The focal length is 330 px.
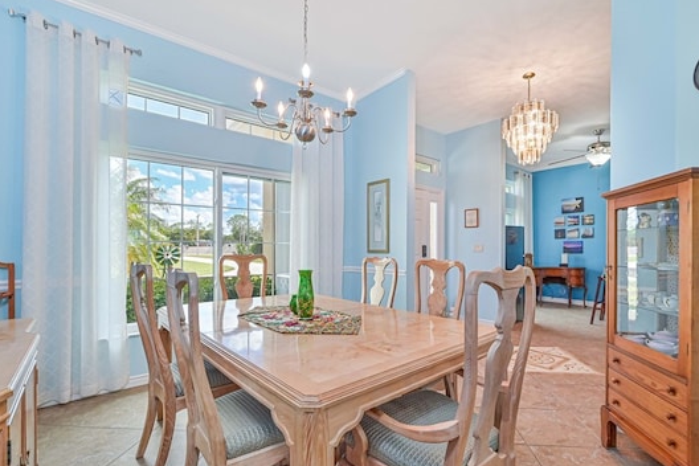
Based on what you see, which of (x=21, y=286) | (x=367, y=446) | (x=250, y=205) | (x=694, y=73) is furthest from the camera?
(x=250, y=205)

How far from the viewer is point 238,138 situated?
3.60m

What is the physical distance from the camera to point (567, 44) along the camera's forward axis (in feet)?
10.2

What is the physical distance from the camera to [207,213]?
344 centimetres

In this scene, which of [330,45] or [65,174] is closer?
[65,174]

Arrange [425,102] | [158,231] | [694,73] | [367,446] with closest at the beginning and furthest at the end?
[367,446]
[694,73]
[158,231]
[425,102]

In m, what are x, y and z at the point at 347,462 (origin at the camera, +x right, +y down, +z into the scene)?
(0.00, 0.90, 1.24)

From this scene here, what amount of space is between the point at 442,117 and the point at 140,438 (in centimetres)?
496

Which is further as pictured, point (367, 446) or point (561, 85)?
point (561, 85)

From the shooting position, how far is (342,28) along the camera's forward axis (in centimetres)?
305

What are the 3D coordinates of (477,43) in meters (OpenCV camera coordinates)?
(1.23, -1.79, 3.18)

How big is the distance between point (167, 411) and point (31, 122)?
234 centimetres

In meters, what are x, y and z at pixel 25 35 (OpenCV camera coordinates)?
(-2.29, -1.40, 2.65)

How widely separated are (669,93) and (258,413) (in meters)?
2.67

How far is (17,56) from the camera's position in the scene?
2631mm

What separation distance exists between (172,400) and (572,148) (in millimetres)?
7174

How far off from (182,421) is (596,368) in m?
3.64

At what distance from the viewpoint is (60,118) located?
2.65 meters

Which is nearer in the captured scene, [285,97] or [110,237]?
[110,237]

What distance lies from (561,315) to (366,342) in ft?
18.5

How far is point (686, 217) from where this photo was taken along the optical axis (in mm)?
1339

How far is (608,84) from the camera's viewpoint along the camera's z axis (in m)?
3.75

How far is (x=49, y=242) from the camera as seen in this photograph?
2580mm
